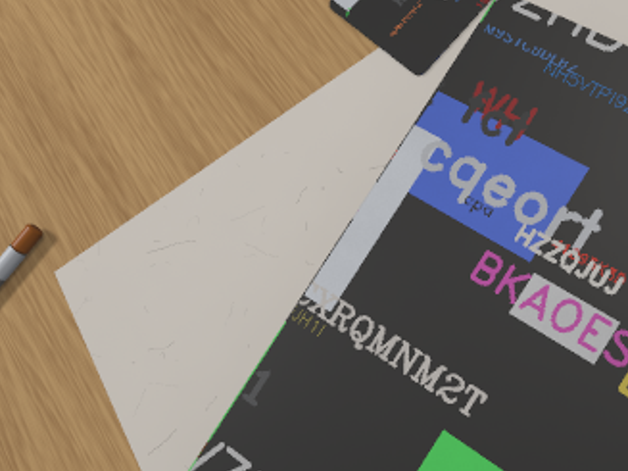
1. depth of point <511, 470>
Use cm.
20.7
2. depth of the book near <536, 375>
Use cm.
21.2
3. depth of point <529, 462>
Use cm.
20.6
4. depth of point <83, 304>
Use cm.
30.4
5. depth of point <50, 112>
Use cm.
33.7
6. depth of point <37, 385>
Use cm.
30.2
